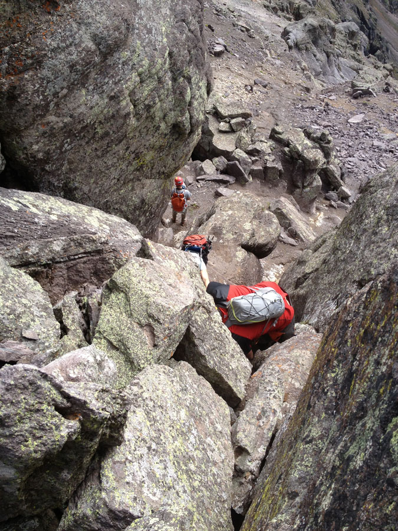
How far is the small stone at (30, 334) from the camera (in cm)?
585.5
